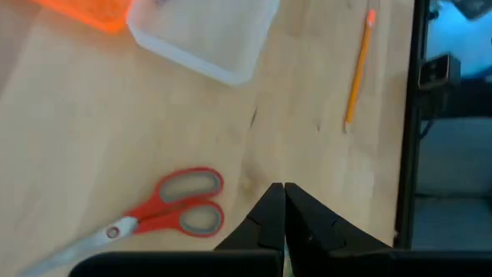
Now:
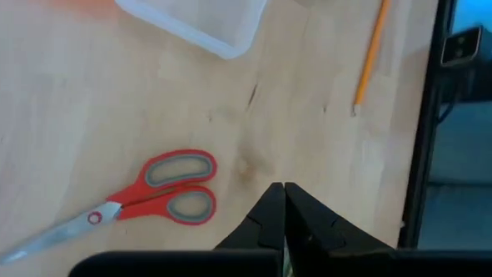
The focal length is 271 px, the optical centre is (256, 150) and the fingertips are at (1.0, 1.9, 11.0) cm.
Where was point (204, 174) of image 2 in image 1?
[212, 190]
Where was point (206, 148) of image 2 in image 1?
[214, 166]
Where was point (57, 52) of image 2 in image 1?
[80, 84]
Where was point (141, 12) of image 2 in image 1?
[156, 48]
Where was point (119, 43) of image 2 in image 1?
[135, 75]
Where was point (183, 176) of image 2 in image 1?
[193, 192]
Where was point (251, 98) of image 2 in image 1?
[253, 120]
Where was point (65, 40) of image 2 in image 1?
[87, 73]
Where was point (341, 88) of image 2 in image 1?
[332, 109]
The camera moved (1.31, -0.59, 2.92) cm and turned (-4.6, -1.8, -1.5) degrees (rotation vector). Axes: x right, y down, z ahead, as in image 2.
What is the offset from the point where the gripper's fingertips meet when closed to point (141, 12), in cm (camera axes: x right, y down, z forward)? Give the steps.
Match in image 1: (156, 48)
Lens distortion: small
With the camera's turn undone = (156, 48) rotated by (4.6, 1.8, 1.5) degrees = (165, 21)
Disparity in x = 165 − 141 = 24 px
Pixels from centre = 165 − 256 = -91 px
Depth = (focal length × move right − pixels from centre × move ahead) ÷ disparity = (271 × 1.31 − (-91) × 2.92) ÷ 24 = (355.01 − (-265.72)) ÷ 24 = 620.73 ÷ 24 = 25.9 cm
Right of the camera ≈ -11.1 cm
Down from the camera ≈ -13.3 cm
From the fingertips = (right, down, depth) − fingertips = (-11.1, -13.3, 25.9) − (1.0, 1.9, 11.0) = (-12.1, -15.2, 14.9) cm
Is that point where the fingertips would close? no
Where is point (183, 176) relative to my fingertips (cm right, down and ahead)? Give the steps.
Match in image 1: (193, 192)
Lens distortion: small
With the camera's turn undone = (193, 192) rotated by (4.6, 1.8, 1.5) degrees = (202, 168)
Disparity in x = 202 − 183 = 19 px
Pixels from centre = 202 − 256 = -54 px
Depth = (focal length × move right − pixels from centre × move ahead) ÷ disparity = (271 × 1.31 − (-54) × 2.92) ÷ 19 = (355.01 − (-157.68)) ÷ 19 = 512.69 ÷ 19 = 27.0 cm
Right of the camera = (x − centre x) × depth ÷ focal length = (183 − 256) × 27.0 ÷ 271 = -7.3 cm
Down from the camera = (y − centre y) × depth ÷ focal length = (176 − 150) × 27.0 ÷ 271 = 2.6 cm
From the fingertips = (right, down, depth) − fingertips = (-7.3, 2.6, 27.0) − (1.0, 1.9, 11.0) = (-8.3, 0.7, 16.0) cm
Is that point where the fingertips would close? no
